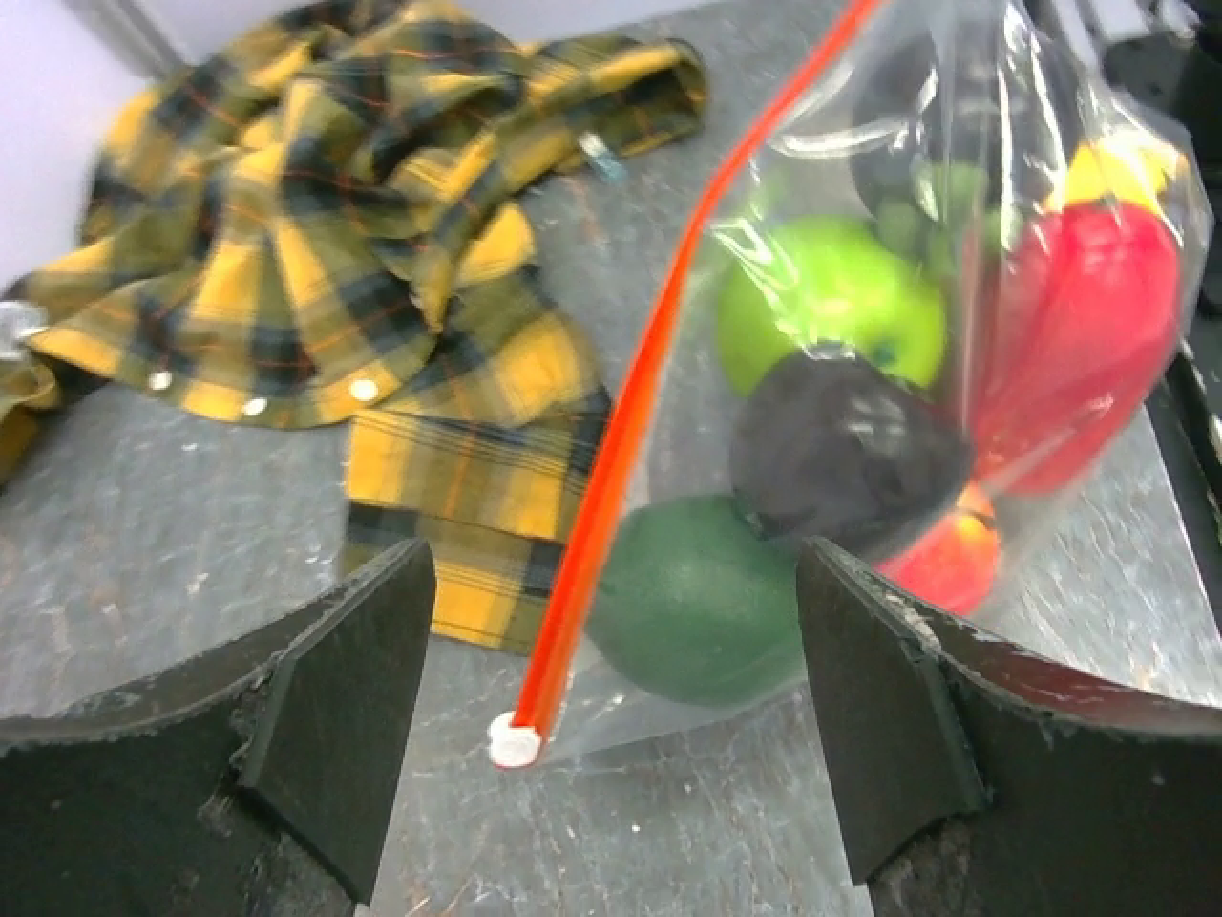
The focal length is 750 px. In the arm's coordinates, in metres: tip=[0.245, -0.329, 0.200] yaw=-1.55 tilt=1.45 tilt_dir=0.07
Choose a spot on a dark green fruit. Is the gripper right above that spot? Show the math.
Dark green fruit: at (694, 619)
Where the gripper would land: (709, 668)
Gap right in the picture ≈ -0.001 m
Gap up in the picture ≈ 0.010 m
Picture right, in the arm's axes = (cos(yaw), sin(yaw)) = (cos(-1.55), sin(-1.55)) = (0.021, -1.000)
Picture up, in the arm's axes = (-sin(yaw), cos(yaw)) = (1.000, 0.021)
Move = gap right × picture right + gap up × picture up = -0.001 × (0.021, -1.000) + 0.010 × (1.000, 0.021) = (0.010, 0.001) m
New position = tip + move = (0.245, -0.329) + (0.010, 0.001) = (0.255, -0.328) m
Length of the move = √(0.010² + 0.001²) = 0.010 m
Lined up (within 0.02 m)? 0.010 < 0.02, so yes
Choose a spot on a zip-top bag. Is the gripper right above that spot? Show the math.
Zip-top bag: at (927, 297)
Where the gripper would land: (709, 668)
Gap right in the picture ≈ 0.078 m
Gap up in the picture ≈ 0.087 m
Picture right, in the arm's axes = (cos(yaw), sin(yaw)) = (cos(-1.55), sin(-1.55)) = (0.021, -1.000)
Picture up, in the arm's axes = (-sin(yaw), cos(yaw)) = (1.000, 0.021)
Move = gap right × picture right + gap up × picture up = 0.078 × (0.021, -1.000) + 0.087 × (1.000, 0.021) = (0.089, -0.076) m
New position = tip + move = (0.245, -0.329) + (0.089, -0.076) = (0.334, -0.405) m
Length of the move = √(0.089² + (-0.076)²) = 0.117 m
Lined up (within 0.02 m)? 0.117 ≥ 0.02, so no
